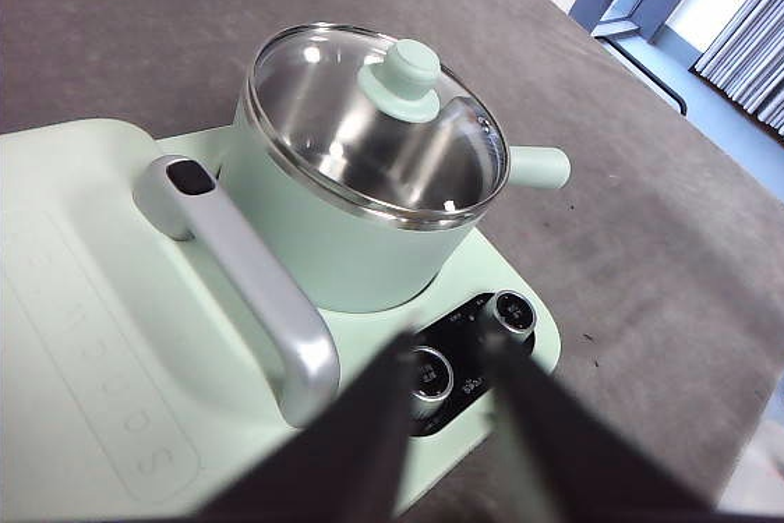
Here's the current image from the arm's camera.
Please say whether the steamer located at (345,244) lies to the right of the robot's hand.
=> No.
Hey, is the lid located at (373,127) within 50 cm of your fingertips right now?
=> Yes.
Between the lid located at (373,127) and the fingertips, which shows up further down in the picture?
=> The fingertips.
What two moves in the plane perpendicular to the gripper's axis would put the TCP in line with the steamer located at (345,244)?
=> 5.6 cm to the left; 6.8 cm down.
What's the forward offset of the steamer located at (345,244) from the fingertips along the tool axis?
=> Around 18.6 cm.
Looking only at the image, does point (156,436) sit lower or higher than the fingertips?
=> Lower.
